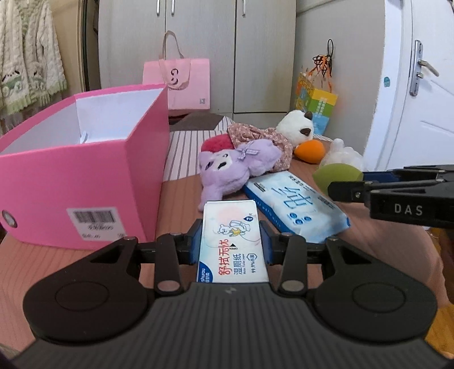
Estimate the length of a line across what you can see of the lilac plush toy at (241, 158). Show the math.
Actual size ≈ 10.0 cm
Endpoints: (201, 181), (271, 141)
Size in the image = √((271 - 201)² + (181 - 141)²) = 81 px
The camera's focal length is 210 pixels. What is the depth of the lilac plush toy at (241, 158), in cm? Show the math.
Distance from the camera = focal length · actual size / size in the image = 210 · 10.0 / 81 = 25.9 cm
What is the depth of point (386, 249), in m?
0.179
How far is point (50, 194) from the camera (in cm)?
12.5
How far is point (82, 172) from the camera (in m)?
0.122
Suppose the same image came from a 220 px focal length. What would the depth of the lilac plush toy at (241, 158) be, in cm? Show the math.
Distance from the camera = focal length · actual size / size in the image = 220 · 10.0 / 81 = 27.2 cm
